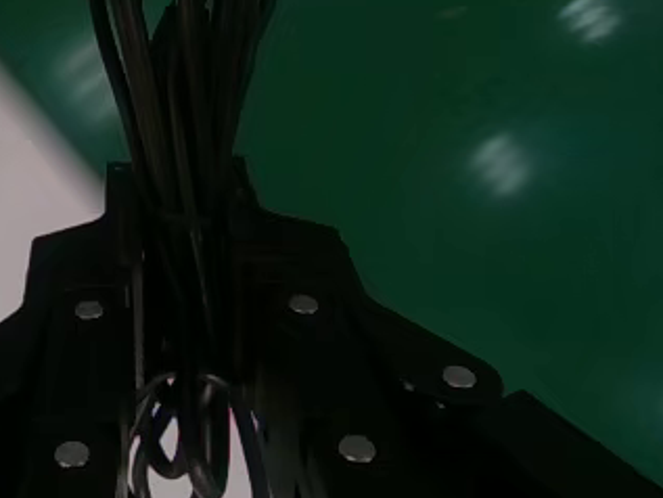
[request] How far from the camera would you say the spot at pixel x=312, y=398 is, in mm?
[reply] 102 mm
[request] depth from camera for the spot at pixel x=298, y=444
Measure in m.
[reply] 0.101 m
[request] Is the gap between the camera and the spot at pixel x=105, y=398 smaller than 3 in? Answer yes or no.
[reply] no
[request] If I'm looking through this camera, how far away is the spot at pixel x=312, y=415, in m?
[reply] 0.099 m
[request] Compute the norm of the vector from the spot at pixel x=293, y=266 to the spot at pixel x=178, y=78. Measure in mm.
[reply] 37 mm
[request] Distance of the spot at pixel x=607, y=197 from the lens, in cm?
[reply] 164.7 cm
